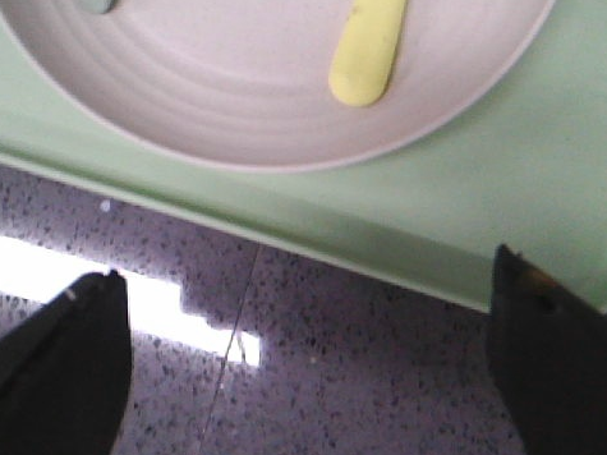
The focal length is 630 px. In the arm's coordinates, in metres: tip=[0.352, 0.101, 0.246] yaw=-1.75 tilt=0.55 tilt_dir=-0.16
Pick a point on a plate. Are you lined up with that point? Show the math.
Plate: pixel (205, 65)
Spot straight below the gripper: (312, 286)
Gap right in the image ≈ -0.040 m
Gap up in the image ≈ 0.086 m
Image right, in the arm's axes = (cos(yaw), sin(yaw)) = (cos(-1.75), sin(-1.75)) = (-0.178, -0.984)
Image up, in the arm's axes = (-sin(yaw), cos(yaw)) = (0.984, -0.178)
Move = gap right × image right + gap up × image up = -0.040 × (-0.178, -0.984) + 0.086 × (0.984, -0.178) = (0.092, 0.024) m
Target = tip + move = (0.352, 0.101) + (0.092, 0.024) = (0.444, 0.125) m
Distance to move = √(0.092² + 0.024²) = 0.095 m
Lined up (within 0.02 m)? 0.095 ≥ 0.02, so no
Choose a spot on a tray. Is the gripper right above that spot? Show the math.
Tray: pixel (548, 169)
Spot straight below the gripper: (312, 286)
Gap right in the image ≈ 0.092 m
Gap up in the image ≈ 0.042 m
Image right, in the arm's axes = (cos(yaw), sin(yaw)) = (cos(-1.75), sin(-1.75)) = (-0.178, -0.984)
Image up, in the arm's axes = (-sin(yaw), cos(yaw)) = (0.984, -0.178)
Move = gap right × image right + gap up × image up = 0.092 × (-0.178, -0.984) + 0.042 × (0.984, -0.178) = (0.025, -0.098) m
Target = tip + move = (0.352, 0.101) + (0.025, -0.098) = (0.377, 0.003) m
Distance to move = √(0.025² + (-0.098)²) = 0.101 m
Lined up (within 0.02 m)? 0.101 ≥ 0.02, so no
